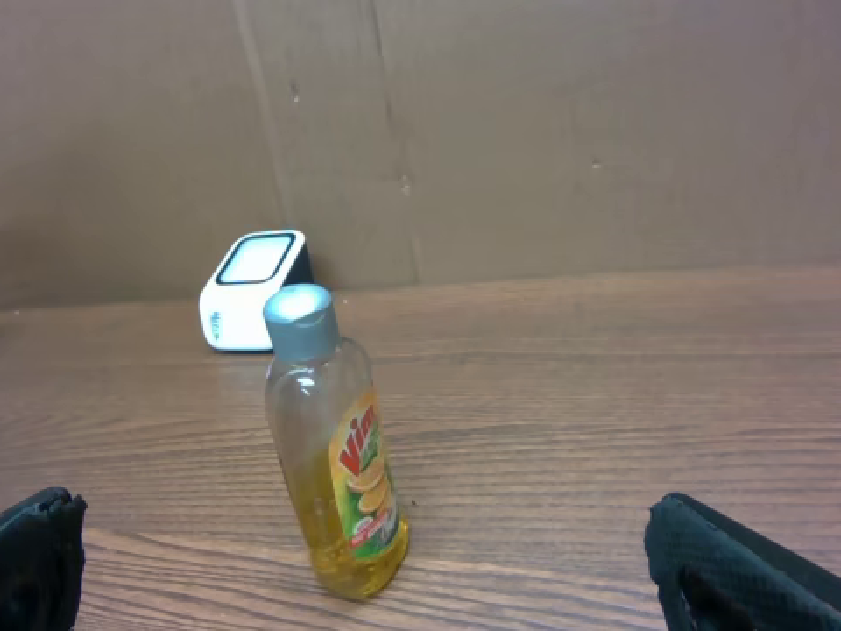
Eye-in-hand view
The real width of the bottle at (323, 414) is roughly 5 cm.
